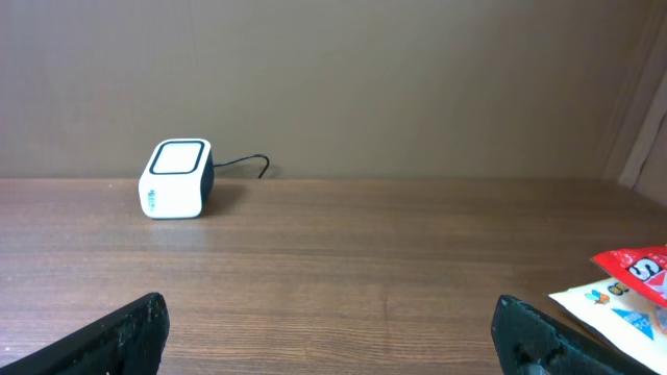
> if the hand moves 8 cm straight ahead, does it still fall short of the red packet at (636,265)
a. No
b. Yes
b.
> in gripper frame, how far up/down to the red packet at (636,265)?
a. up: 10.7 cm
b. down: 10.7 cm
b.
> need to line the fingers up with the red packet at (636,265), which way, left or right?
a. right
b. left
a.
